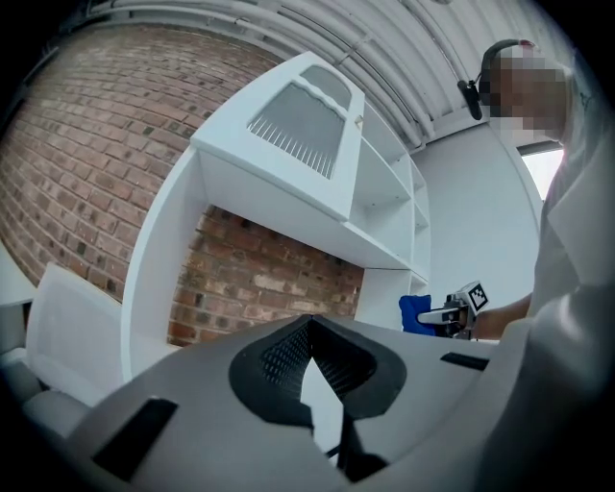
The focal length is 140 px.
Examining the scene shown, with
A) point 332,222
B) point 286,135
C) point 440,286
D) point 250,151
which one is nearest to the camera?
point 250,151

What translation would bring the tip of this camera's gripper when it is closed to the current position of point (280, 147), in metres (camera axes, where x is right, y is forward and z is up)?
(-0.055, 0.105, 0.216)

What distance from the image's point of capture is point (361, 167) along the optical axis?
49.4cm

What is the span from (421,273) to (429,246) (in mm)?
226

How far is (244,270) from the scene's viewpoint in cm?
46.2

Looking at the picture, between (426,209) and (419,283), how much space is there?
462 millimetres

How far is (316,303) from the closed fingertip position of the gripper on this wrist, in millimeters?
544

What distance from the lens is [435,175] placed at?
1025mm

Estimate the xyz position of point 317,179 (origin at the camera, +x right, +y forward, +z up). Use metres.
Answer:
(0.017, 0.242, 0.114)

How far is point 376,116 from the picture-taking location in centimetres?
50.5

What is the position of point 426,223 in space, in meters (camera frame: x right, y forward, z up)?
(0.666, 0.683, 0.116)

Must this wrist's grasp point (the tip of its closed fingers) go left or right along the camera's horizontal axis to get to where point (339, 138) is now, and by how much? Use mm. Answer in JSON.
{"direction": "right", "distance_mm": 68}

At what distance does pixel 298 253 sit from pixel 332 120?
46.0 centimetres

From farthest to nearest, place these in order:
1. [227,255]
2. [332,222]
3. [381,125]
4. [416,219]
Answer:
[416,219], [381,125], [227,255], [332,222]

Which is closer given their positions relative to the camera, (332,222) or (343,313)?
(332,222)

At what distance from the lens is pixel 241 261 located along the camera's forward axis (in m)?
0.459

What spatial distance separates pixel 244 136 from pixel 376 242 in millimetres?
363

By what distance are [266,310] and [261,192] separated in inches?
16.60

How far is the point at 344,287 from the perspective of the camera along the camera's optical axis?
2.328 ft

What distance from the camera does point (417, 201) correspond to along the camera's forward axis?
2.619 ft

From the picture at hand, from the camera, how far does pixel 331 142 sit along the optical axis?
28.4cm

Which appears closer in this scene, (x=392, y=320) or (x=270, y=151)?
(x=270, y=151)

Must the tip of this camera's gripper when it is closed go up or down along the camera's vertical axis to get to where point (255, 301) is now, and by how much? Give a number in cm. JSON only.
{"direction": "down", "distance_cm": 14.8}

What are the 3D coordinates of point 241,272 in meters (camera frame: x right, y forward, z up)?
(-0.223, 0.457, -0.096)

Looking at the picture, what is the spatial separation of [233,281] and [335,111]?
592 millimetres

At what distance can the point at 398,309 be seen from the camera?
0.472 m

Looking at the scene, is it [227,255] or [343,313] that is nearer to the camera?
[227,255]
